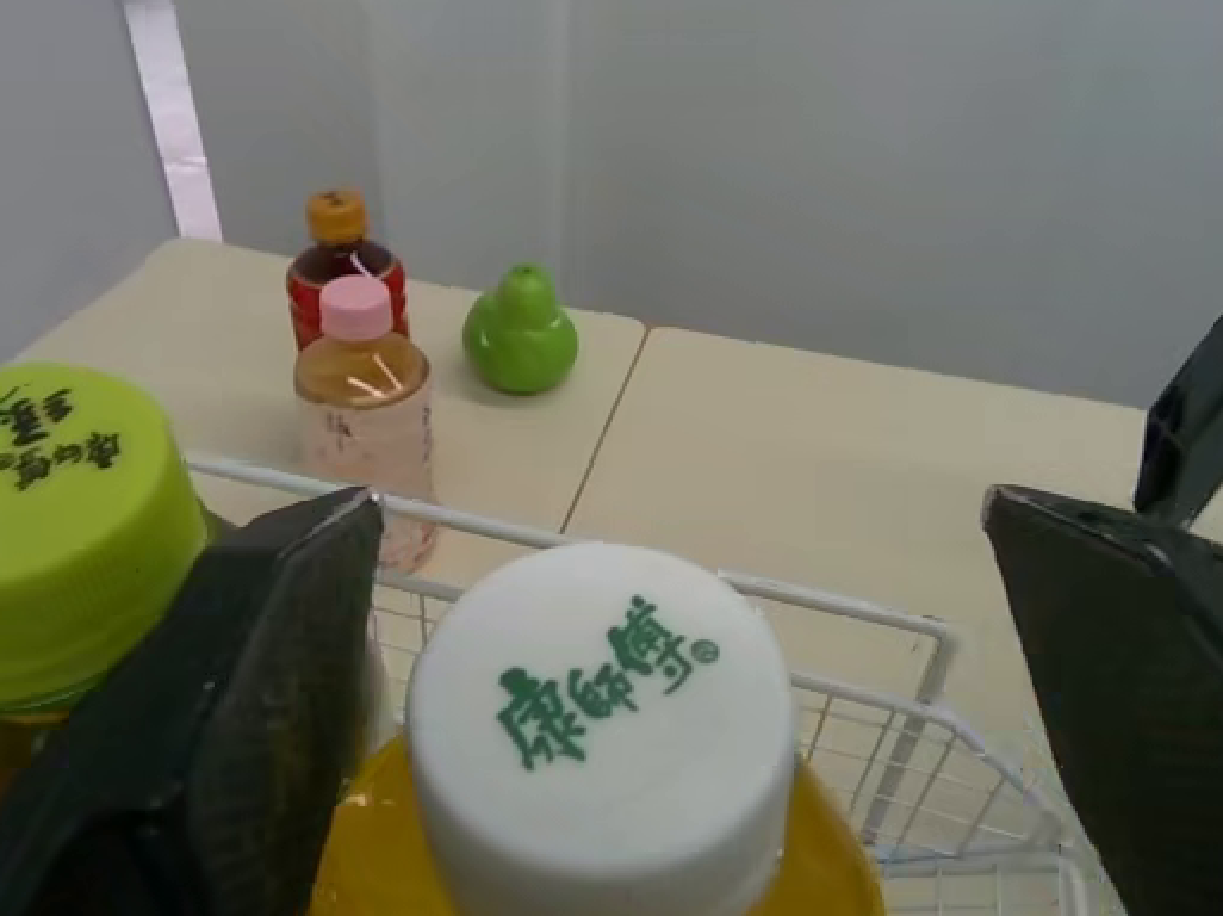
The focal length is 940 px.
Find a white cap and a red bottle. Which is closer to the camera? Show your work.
White cap: pixel (606, 807), depth ≈ 6.4 cm
Red bottle: pixel (334, 215), depth ≈ 45.9 cm
Compare the depths: 6.4 < 45.9
Answer: white cap
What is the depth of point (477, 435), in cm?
56.6
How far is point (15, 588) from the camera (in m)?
0.077
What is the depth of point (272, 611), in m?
0.070
